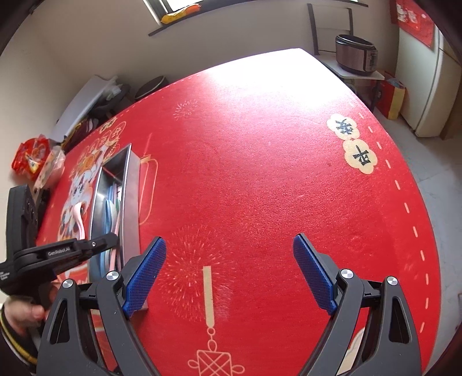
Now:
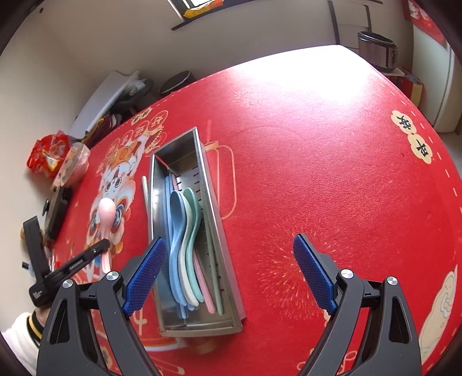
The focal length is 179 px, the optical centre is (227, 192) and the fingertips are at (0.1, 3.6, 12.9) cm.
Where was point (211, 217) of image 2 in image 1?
[124, 224]
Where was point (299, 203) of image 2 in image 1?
[195, 214]
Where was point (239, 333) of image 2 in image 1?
[145, 321]
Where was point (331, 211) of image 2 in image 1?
[222, 224]
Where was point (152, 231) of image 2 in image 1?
[90, 232]
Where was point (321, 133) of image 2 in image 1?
[234, 144]
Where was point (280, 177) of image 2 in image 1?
[187, 190]
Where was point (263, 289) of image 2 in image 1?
[159, 287]
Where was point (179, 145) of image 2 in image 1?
[123, 157]
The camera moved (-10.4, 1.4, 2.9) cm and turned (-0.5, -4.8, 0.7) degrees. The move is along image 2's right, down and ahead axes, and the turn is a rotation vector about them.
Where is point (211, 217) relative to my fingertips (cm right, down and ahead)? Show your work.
Same point in image 1: (124, 224)
Lens distortion: too large to triangulate
Estimated depth: about 18.4 cm
Right of the camera = (x - centre x) * depth / focal length = (211 - 227) * 18.4 / 179 = -1.6 cm
Down from the camera = (y - centre y) * depth / focal length = (217 - 192) * 18.4 / 179 = 2.6 cm
Offset = (right, down, depth) - fingertips = (-1.6, 2.6, 18.4) - (0.1, 3.6, 12.9) = (-1.7, -1.0, 5.5) cm
Is that point where the fingertips would close? no
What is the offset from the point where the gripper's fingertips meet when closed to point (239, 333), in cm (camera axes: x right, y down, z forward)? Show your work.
Same point in image 1: (145, 321)
Lens distortion: too large to triangulate
Estimated depth: about 15.1 cm
Right of the camera: about 1.3 cm
Down from the camera: about 15.5 cm
Offset = (right, down, depth) - fingertips = (1.3, 15.5, 15.1) - (0.1, 3.6, 12.9) = (1.2, 11.9, 2.2) cm
Is that point where the fingertips would close? no
